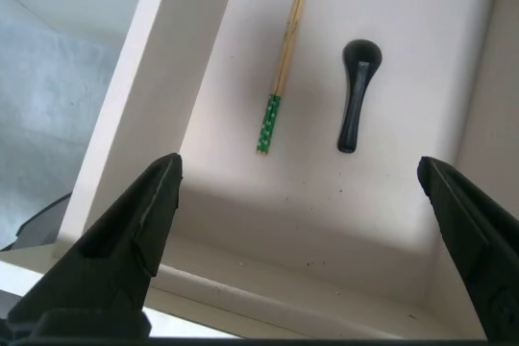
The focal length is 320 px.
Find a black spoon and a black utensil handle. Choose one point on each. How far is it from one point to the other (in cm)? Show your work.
Black spoon: pixel (360, 52), depth: about 36.0 cm
Black utensil handle: pixel (348, 138), depth: about 36.6 cm
Difference in the image plane: about 10.0 cm
Depth difference = 36.6 - 36.0 = 0.6 cm
Total distance = sqrt(difference in the image plane^2 + depth difference^2) = sqrt(10.0^2 + 0.6^2) = 10.0 cm
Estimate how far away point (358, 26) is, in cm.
38.9
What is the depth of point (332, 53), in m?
0.392
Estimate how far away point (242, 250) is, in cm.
36.7
